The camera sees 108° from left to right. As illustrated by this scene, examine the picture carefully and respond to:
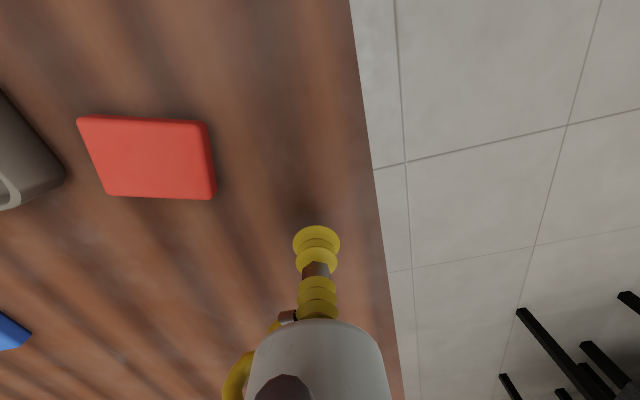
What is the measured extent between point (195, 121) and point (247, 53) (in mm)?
37

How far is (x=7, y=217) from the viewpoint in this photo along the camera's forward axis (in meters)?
0.13

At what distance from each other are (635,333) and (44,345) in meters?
2.79

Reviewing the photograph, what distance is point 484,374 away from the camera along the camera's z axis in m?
1.78

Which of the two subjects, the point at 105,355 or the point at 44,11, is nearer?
the point at 44,11

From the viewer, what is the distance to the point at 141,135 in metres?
0.10

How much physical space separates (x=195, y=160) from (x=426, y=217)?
1.10 meters

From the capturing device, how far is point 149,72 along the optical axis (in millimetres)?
100

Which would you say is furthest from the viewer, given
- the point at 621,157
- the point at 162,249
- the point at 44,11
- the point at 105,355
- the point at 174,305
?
the point at 621,157

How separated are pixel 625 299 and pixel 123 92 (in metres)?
2.27

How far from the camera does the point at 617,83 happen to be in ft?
2.63

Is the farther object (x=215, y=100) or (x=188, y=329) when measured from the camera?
(x=188, y=329)

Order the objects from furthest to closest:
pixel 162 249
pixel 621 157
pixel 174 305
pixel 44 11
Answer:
pixel 621 157 → pixel 174 305 → pixel 162 249 → pixel 44 11

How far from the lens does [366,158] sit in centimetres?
12.1

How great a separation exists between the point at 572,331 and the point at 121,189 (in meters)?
2.40

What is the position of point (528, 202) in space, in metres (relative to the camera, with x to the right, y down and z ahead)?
(0.920, 0.011, 1.031)

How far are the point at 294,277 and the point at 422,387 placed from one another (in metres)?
2.38

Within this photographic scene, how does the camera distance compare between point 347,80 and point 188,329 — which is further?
point 188,329

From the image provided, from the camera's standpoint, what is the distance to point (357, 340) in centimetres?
6.3

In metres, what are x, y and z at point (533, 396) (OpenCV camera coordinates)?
(1.811, 1.667, 1.982)

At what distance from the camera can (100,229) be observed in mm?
139

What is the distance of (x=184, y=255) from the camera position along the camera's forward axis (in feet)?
0.49

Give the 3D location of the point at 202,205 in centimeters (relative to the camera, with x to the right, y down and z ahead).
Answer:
(-6.7, 0.3, 13.3)
